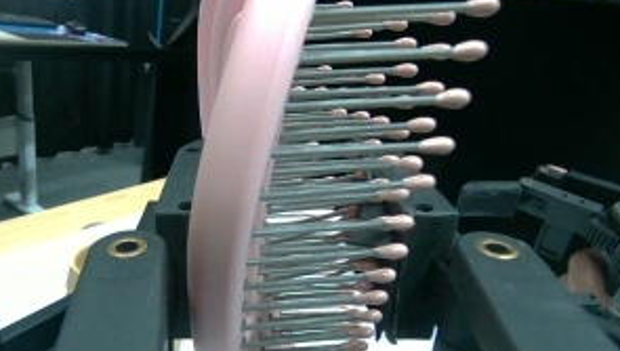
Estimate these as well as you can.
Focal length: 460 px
The point at (503, 175) sits 112.3 centimetres from the camera.
The point at (478, 198) is farther from the camera than the point at (528, 318) by 26.7 centimetres.
When the point at (276, 66) and the point at (162, 64) are compared by camera distance, the farther is the point at (162, 64).
In camera coordinates, the point at (22, 1) has a depth of 161.2 centimetres.
The camera depth at the point at (322, 307) is 9.0 centimetres.
Straight-line distance, the point at (276, 66) to the point at (22, 1): 198.7 centimetres.
